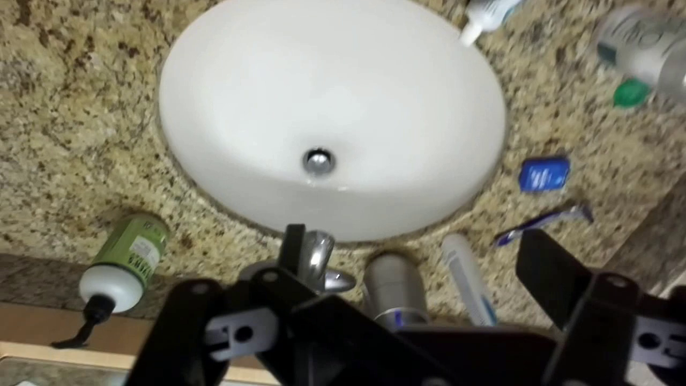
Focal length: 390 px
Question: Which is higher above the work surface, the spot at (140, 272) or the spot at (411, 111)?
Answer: The spot at (140, 272).

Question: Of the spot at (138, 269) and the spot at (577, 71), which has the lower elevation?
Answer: The spot at (577, 71).

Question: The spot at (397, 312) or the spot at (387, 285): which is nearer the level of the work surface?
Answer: The spot at (387, 285).

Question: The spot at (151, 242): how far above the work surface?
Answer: 4.9 centimeters.

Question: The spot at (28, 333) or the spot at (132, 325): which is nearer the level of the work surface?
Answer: The spot at (132, 325).

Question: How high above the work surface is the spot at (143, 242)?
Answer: 5.7 centimeters.

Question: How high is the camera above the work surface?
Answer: 41.5 centimeters.

